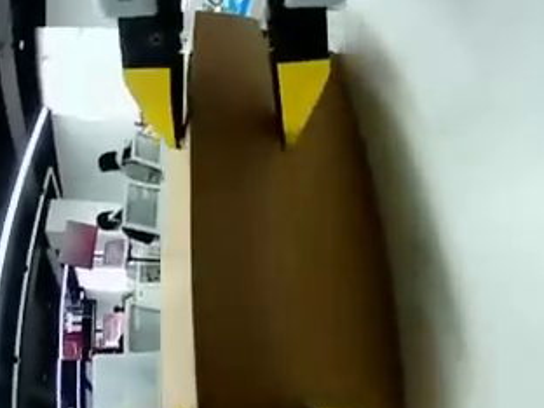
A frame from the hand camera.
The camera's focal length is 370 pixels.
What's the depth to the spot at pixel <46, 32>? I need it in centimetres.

345.3 centimetres from the camera.

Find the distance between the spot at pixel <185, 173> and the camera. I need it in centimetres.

It's about 15.0 centimetres away.

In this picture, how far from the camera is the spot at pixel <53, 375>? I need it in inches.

It's about 157.2 inches away.

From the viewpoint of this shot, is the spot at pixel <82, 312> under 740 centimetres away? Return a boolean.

True

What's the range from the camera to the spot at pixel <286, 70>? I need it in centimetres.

14.1 centimetres from the camera.

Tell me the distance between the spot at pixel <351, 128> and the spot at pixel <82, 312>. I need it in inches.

Estimated: 140.4 inches.

